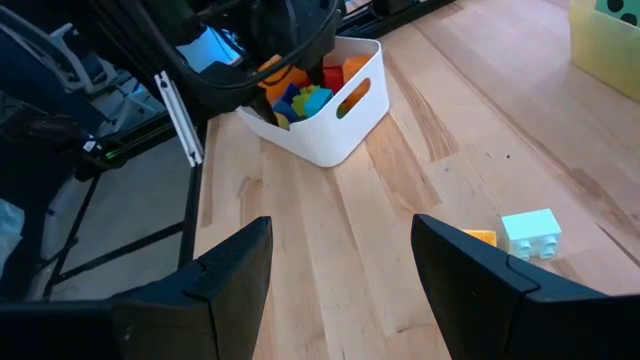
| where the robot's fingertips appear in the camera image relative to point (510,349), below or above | above |
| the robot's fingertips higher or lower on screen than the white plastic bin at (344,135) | lower |
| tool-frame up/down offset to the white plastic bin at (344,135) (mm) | 23 down |
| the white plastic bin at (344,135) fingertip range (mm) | 241 |
